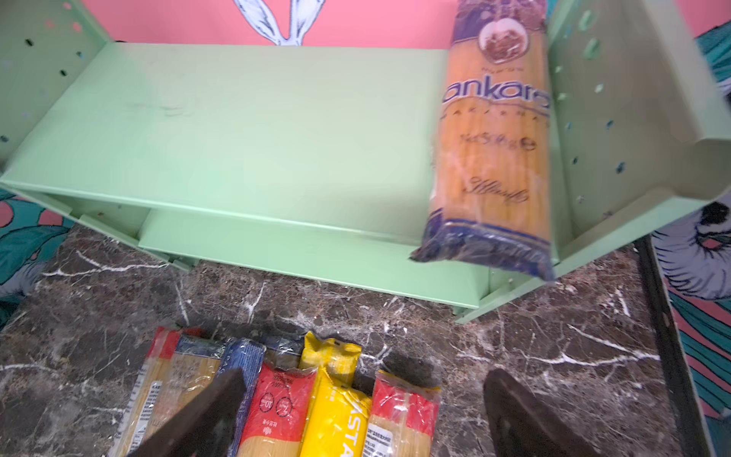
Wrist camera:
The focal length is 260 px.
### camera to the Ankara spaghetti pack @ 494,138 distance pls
16.0 cm

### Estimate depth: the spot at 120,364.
43.8 cm

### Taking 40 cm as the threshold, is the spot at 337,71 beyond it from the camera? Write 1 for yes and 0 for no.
0

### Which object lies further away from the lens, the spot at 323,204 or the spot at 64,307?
the spot at 64,307

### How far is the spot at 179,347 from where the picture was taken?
38.7 cm

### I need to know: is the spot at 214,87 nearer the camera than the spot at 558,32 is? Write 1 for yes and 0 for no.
0

